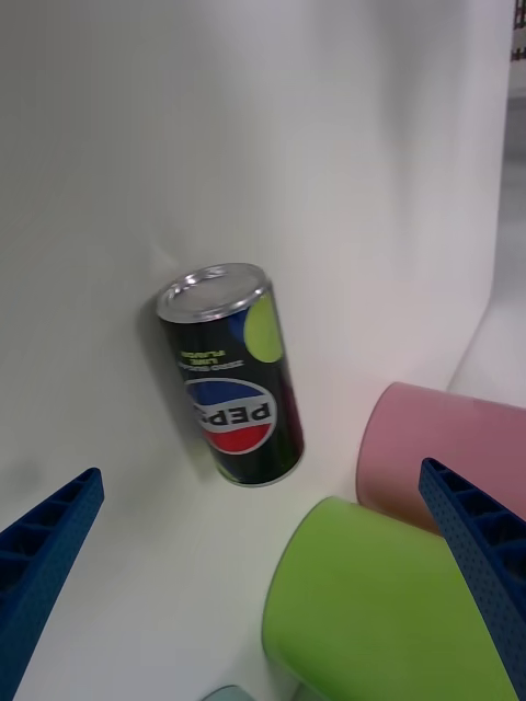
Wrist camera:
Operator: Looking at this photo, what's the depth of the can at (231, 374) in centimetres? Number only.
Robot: 18.4
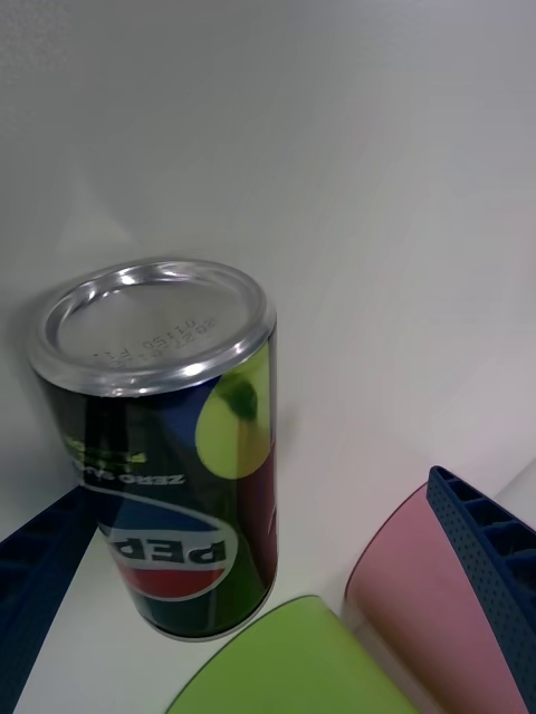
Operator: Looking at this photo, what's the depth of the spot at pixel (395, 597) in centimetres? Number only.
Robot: 31.7
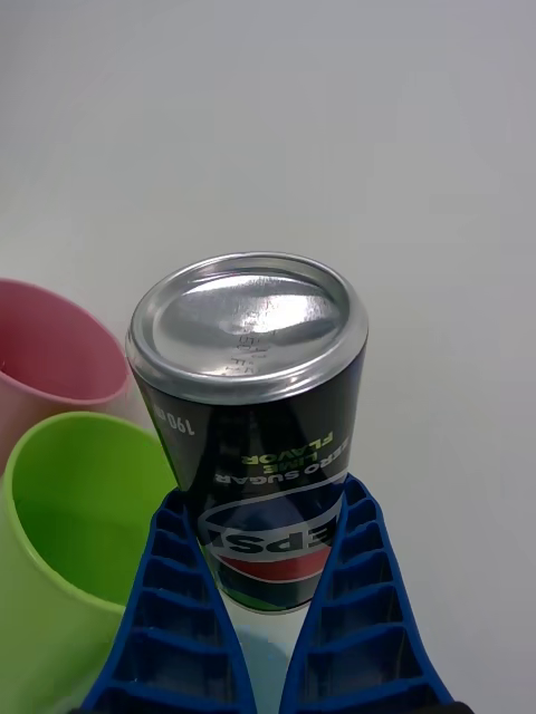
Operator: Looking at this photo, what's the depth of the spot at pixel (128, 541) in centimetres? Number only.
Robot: 41.4
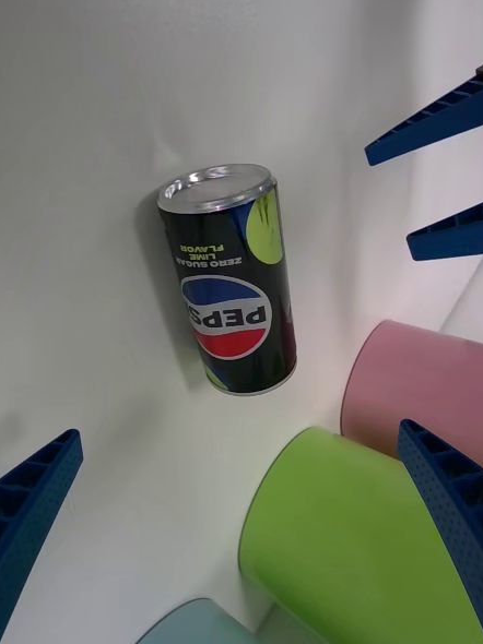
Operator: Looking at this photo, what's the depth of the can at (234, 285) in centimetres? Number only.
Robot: 18.4
